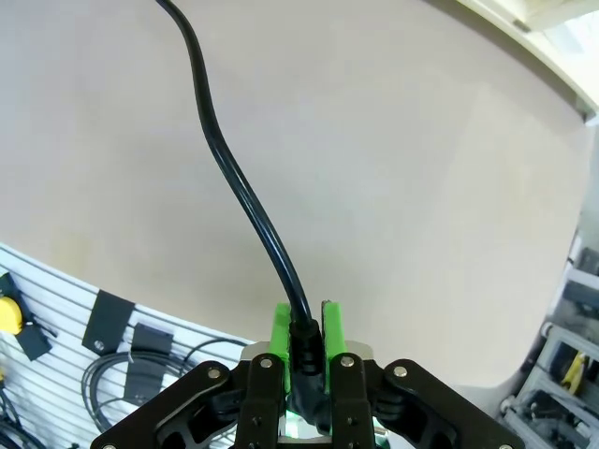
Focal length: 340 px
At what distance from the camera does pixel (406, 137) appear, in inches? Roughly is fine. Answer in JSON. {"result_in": 13}
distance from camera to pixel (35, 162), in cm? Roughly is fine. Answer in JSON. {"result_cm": 27}
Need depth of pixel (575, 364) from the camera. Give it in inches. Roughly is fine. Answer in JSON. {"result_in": 49}
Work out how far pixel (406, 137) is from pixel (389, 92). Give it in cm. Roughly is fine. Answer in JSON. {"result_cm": 5}
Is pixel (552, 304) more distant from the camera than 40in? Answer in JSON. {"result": true}
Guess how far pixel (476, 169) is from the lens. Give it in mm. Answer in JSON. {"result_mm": 336}
